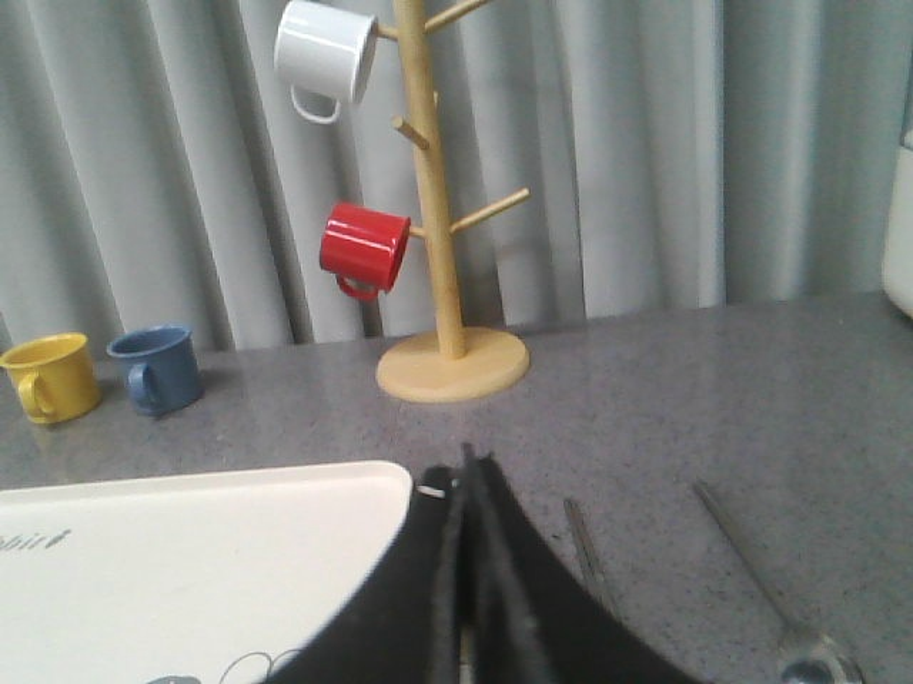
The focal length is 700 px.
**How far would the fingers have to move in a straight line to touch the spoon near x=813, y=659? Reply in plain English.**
My estimate: 300mm.

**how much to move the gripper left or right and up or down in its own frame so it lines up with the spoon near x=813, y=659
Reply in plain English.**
The gripper should go 166mm to the right and 193mm down.

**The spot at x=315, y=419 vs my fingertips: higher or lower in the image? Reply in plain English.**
In the image, the spot at x=315, y=419 appears higher than the fingertips.

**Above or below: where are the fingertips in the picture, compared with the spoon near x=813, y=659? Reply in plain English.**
The fingertips appear above the spoon near x=813, y=659 in the picture.

